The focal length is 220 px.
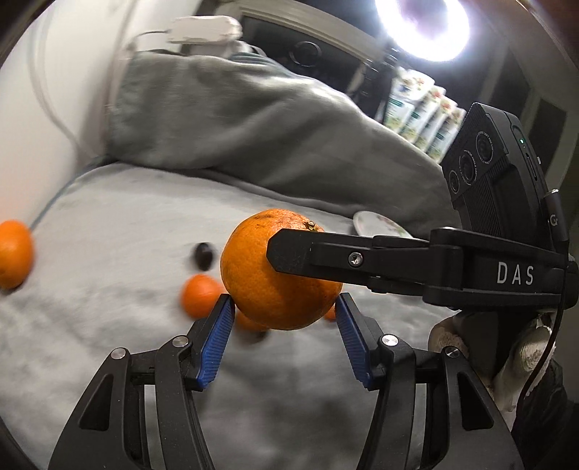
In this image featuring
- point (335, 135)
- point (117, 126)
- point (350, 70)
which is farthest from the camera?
point (350, 70)

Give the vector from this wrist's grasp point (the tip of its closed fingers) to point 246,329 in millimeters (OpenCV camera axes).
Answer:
(-34, 44, 53)

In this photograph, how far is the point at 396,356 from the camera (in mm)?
63

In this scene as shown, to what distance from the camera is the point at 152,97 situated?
0.24m

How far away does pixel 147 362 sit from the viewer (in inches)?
2.43

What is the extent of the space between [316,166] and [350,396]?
0.33 m

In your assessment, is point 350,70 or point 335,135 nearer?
point 335,135

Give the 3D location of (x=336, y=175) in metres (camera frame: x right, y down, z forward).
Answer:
(0.089, -0.113, 0.373)

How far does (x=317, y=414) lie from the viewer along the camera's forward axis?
0.459ft

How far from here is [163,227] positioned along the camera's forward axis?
23.4cm

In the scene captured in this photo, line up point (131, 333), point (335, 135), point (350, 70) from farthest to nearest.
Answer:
point (350, 70) > point (335, 135) > point (131, 333)

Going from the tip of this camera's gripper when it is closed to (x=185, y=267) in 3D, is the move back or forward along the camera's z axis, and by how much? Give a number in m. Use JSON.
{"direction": "forward", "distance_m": 0.079}

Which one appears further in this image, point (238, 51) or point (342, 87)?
point (342, 87)

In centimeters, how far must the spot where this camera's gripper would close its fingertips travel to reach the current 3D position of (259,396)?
8.9

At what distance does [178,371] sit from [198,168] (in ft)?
1.09

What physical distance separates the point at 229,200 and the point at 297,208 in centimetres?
12.0

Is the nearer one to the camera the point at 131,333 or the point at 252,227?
the point at 252,227

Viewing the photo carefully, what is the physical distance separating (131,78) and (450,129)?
31.31 inches

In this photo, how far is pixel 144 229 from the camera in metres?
0.22

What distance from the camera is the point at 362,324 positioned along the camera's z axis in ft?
0.28

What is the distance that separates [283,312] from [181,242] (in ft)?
0.58

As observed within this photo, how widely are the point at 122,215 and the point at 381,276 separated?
0.918 feet

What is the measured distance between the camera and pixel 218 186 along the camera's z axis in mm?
340

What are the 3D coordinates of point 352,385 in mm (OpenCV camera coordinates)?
(64, 138, 170)

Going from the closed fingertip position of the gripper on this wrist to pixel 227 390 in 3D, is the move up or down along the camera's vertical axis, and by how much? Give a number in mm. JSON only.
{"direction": "down", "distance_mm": 79}

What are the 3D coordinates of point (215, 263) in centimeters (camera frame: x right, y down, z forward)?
(-7.5, 2.6, 23.0)

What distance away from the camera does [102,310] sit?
13.5cm
